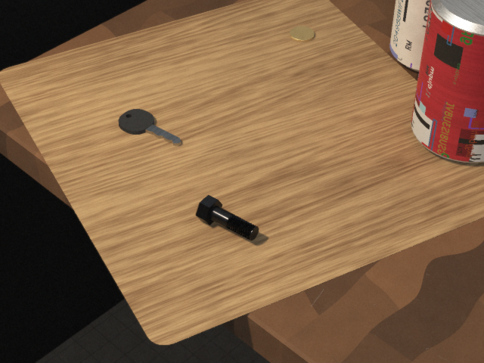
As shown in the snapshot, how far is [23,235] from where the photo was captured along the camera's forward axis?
53.47 inches

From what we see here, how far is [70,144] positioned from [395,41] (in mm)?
254

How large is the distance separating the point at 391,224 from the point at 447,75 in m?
0.10

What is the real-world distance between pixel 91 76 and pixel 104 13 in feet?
1.78

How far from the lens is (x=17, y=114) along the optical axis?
2.321 feet

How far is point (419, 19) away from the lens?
2.339 ft

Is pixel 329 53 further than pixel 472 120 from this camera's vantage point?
Yes

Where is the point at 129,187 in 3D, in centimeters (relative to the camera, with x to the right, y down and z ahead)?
(-7.4, 0.4, 65.2)

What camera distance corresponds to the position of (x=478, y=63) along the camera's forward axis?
0.61 m

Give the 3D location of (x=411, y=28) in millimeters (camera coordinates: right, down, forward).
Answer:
(124, -112, 722)

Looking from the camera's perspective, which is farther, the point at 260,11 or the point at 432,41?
the point at 260,11

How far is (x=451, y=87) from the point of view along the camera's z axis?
633 mm

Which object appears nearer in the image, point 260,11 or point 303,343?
point 303,343

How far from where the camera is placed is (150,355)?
5.040 feet

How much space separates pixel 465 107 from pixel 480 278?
0.11 meters

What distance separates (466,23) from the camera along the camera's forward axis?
0.60 metres

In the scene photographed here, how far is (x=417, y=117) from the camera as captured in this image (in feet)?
2.22
